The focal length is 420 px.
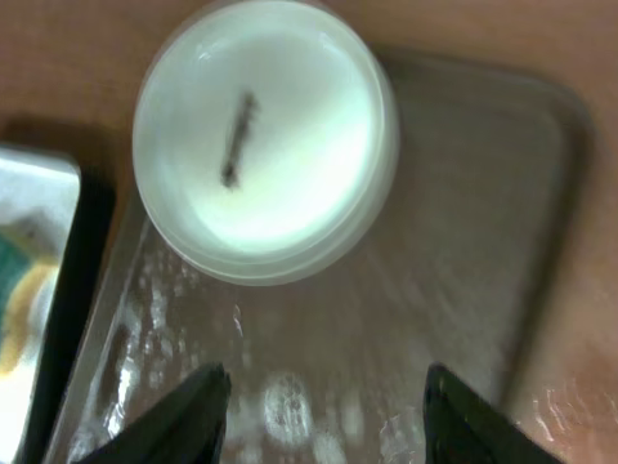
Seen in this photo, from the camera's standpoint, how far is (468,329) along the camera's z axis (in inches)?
10.28

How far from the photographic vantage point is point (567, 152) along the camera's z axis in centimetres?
25.3

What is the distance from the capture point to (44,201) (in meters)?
0.370

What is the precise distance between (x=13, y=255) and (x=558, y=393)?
0.409 m

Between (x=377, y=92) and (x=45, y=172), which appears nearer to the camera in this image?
(x=377, y=92)

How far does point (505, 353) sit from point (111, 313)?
29.3 centimetres

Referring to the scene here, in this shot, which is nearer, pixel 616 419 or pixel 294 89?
pixel 616 419

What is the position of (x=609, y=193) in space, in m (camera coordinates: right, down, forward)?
(0.183, -0.023, 0.245)

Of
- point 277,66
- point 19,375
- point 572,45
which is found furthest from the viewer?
point 19,375

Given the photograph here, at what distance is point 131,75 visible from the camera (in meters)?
0.358

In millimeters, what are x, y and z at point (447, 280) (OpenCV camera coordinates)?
(90, 31, 268)

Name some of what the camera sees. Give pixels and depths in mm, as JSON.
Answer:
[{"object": "tray", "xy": [479, 221], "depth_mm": 266}]

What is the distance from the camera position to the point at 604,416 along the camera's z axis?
23.5 centimetres

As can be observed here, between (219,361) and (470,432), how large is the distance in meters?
0.269

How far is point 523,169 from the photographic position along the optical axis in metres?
0.260

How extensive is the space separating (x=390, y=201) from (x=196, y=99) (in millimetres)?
167

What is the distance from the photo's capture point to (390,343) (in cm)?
27.4

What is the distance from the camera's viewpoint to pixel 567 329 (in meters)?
0.245
